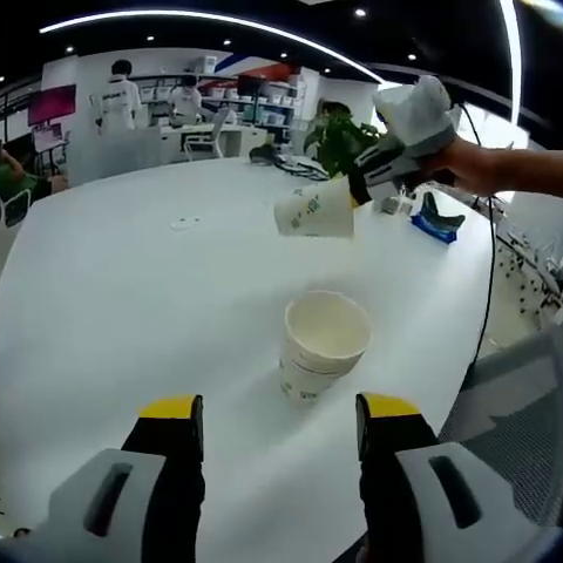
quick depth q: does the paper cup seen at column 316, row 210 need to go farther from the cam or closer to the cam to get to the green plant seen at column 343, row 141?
Farther.
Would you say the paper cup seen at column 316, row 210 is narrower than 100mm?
Yes.
